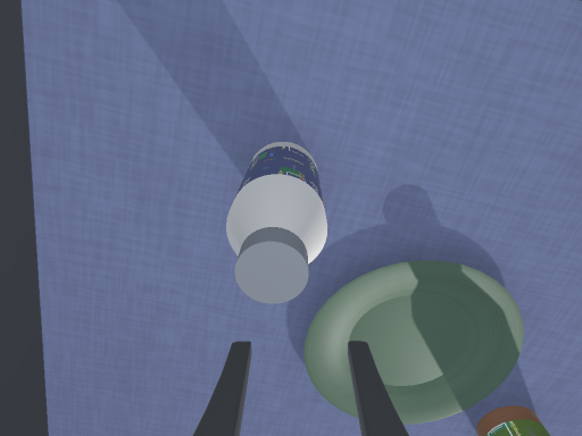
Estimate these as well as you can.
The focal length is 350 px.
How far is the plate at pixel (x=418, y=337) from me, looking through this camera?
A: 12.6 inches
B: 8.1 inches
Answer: A
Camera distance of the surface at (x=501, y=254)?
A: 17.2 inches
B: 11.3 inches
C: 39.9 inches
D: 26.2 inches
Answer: B
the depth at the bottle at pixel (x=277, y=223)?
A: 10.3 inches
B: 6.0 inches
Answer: B
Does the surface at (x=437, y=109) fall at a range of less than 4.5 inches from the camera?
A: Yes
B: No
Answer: B
